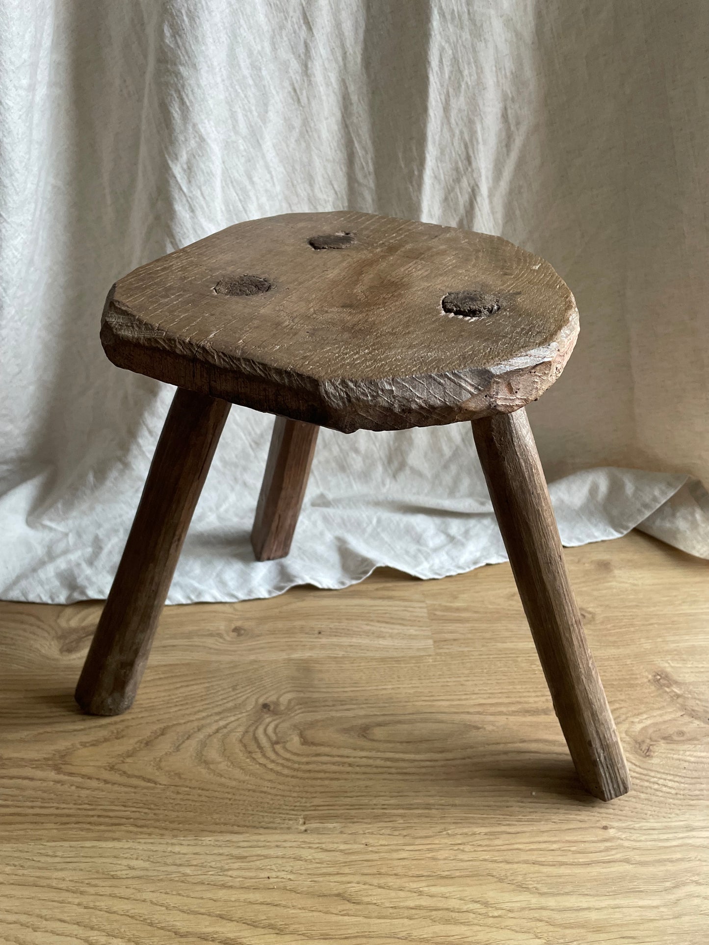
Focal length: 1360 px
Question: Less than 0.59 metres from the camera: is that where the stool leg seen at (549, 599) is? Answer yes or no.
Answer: no

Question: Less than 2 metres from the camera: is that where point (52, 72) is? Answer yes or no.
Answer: yes

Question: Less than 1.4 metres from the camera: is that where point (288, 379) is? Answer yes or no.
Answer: yes

